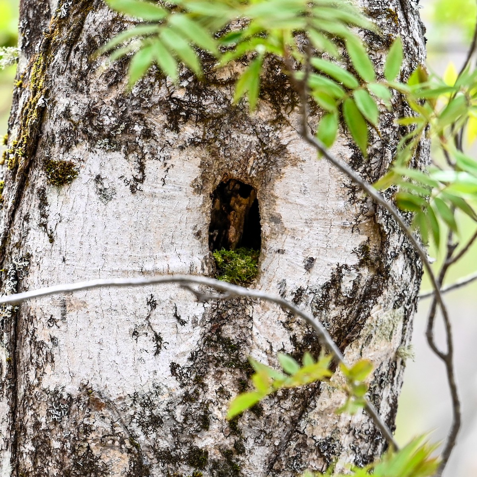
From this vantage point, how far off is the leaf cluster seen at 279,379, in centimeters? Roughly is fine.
around 52 centimeters
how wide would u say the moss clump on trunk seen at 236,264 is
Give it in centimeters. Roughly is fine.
around 4 centimeters
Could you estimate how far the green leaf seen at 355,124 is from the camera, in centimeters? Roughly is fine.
around 56 centimeters
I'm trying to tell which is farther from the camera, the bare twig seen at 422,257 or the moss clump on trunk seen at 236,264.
the moss clump on trunk
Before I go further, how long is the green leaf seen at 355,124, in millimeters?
around 47 millimeters
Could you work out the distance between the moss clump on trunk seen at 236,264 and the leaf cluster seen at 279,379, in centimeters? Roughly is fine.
around 25 centimeters
